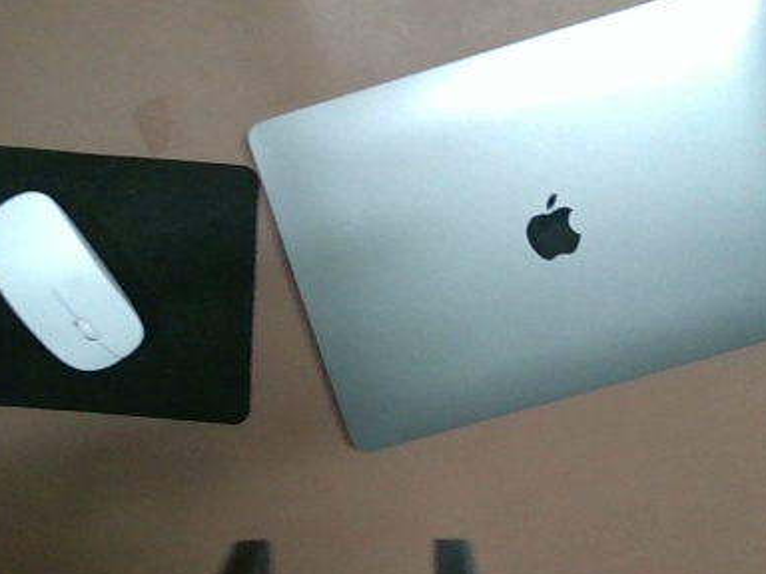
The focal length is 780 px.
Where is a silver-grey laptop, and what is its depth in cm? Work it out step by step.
Location: (547, 218)
Opposite edges: (504, 46), (607, 384)
Size in the image = √((607 − 504)² + (384 − 46)²) = 353 px
Physical size ≈ 21.0 cm
Distance = focal length × physical size / size in the image = 780 × 21.0 / 353 = 46.4 cm
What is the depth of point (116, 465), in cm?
49.2
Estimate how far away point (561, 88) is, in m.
0.435
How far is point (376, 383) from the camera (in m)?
0.474
